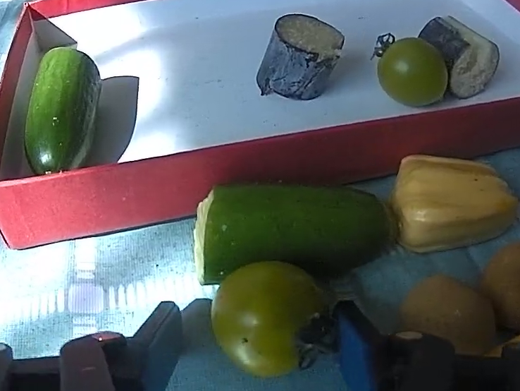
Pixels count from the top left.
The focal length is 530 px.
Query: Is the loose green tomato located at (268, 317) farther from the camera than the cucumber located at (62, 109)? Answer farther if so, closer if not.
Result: closer
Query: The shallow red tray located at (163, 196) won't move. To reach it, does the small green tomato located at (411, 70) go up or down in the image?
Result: down
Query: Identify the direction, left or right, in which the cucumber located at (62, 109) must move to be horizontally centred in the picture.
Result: right
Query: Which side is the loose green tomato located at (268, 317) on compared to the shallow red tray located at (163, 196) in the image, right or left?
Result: right
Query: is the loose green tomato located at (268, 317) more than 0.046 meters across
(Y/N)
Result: N.
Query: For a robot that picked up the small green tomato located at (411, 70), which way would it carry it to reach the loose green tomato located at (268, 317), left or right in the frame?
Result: left
